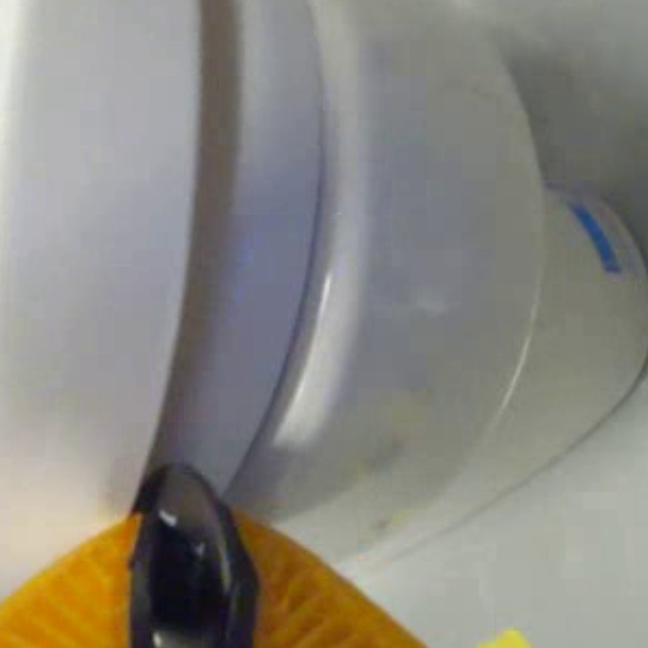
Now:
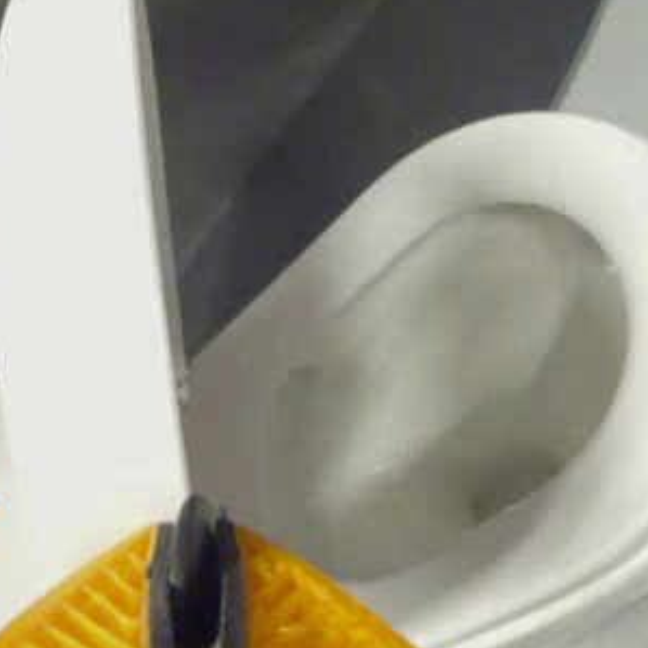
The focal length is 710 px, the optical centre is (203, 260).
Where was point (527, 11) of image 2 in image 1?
out of view
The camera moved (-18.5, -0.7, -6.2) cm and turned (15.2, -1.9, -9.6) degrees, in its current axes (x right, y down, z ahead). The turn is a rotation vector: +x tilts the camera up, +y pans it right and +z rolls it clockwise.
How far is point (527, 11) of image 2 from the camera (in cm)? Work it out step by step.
Same point in image 1: out of view, so can't triangulate
Depth ≈ 75.0 cm
